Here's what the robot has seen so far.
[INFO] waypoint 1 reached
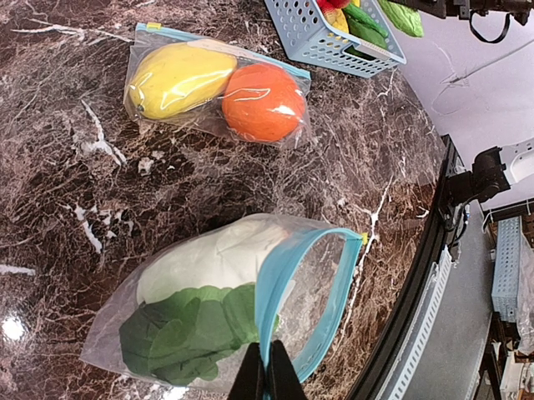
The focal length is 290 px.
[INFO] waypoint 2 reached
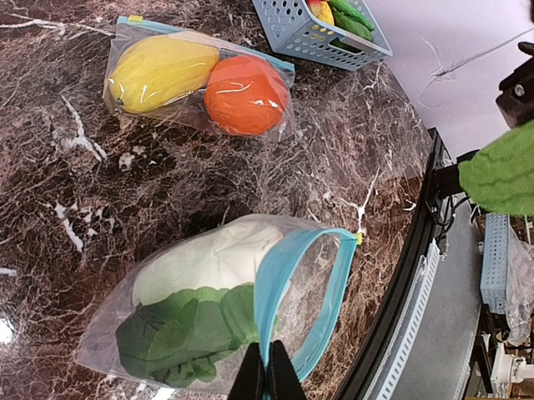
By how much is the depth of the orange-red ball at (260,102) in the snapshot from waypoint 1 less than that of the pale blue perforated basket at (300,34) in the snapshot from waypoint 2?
3.3 in
